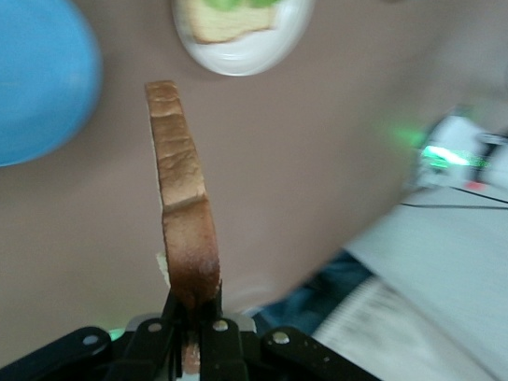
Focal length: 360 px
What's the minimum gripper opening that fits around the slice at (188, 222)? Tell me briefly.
Probably around 1.6 centimetres.

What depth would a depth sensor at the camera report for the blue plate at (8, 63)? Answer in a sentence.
The camera is 35.3 centimetres from the blue plate at (8, 63).

